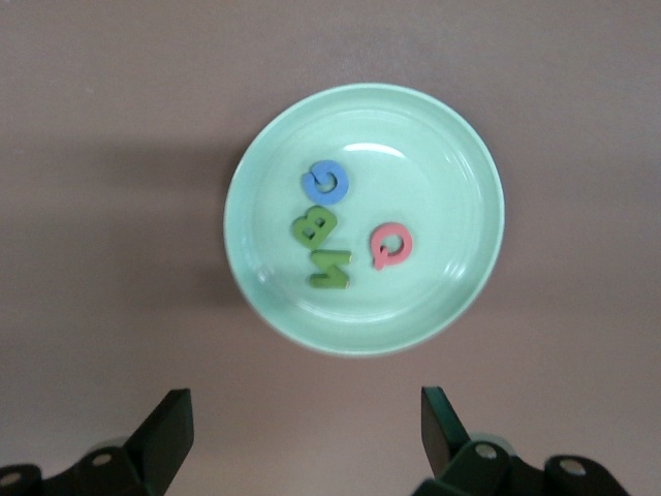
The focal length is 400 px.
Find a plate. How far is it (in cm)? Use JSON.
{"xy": [445, 187], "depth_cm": 29.0}
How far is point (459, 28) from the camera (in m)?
0.262
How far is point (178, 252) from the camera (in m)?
0.302
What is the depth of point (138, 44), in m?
0.255
